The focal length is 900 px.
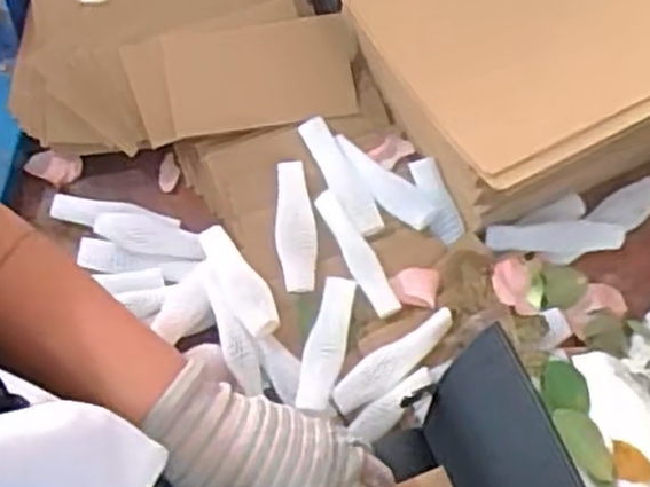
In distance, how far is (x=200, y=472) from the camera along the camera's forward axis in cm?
43.0

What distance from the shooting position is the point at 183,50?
660 millimetres

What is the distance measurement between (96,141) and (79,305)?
25.0cm

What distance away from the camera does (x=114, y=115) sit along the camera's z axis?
65.1 centimetres

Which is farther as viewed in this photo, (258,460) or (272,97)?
(272,97)

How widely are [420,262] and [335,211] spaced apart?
0.232 ft

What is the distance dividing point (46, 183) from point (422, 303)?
0.980 ft

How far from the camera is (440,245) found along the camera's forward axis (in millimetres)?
646

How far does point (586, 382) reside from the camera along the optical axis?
582 mm

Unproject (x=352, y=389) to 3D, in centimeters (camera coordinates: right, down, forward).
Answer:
(1.8, 9.5, 59.0)

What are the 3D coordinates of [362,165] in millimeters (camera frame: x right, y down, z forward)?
(28, -57, 654)

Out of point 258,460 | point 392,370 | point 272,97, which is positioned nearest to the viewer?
point 258,460

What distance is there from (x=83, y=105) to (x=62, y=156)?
6.8 cm

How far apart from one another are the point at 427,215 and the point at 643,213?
16.8cm

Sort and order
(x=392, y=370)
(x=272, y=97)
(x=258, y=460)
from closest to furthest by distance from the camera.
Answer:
(x=258, y=460)
(x=392, y=370)
(x=272, y=97)

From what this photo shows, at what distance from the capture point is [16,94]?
0.658 m

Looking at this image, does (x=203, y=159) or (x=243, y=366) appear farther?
(x=203, y=159)

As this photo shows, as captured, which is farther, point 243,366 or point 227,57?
point 227,57

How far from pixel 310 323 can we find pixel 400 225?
10.0 centimetres

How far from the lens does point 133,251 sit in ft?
2.148

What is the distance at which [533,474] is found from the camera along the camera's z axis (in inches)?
15.09

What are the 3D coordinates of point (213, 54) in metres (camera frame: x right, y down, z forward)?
(-0.083, -0.142, 0.667)

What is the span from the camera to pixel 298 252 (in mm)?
633
